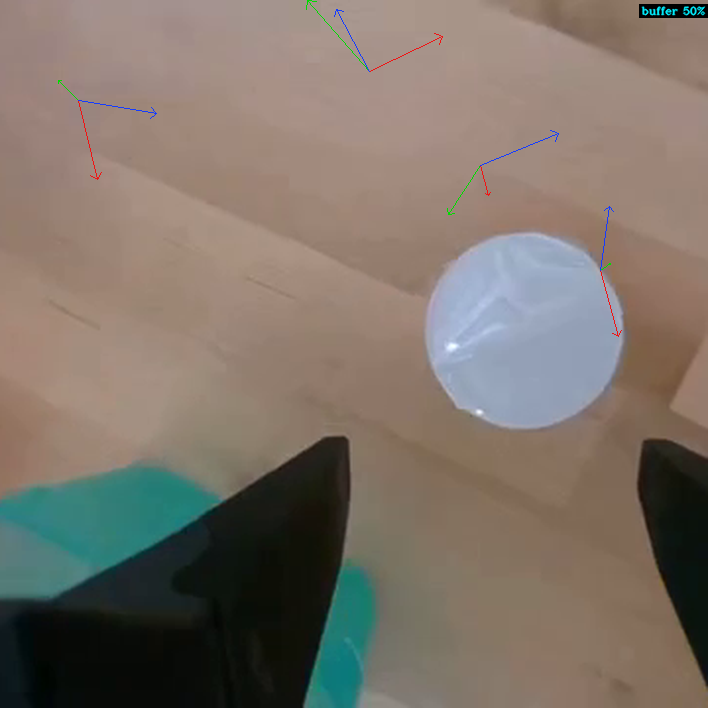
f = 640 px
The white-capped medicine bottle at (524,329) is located 5 cm from the end effector's fingertips.
